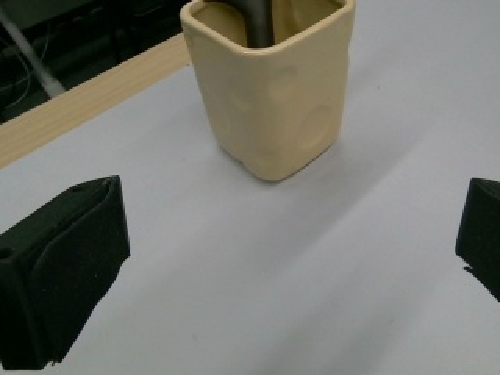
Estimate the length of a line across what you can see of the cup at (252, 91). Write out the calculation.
Real size ~ 9.5 cm
Edges: (200, 91), (344, 91)
Size in the image = 344 - 200 = 144 px
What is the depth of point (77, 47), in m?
1.620
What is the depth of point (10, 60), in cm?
150.4
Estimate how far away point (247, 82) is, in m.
0.179
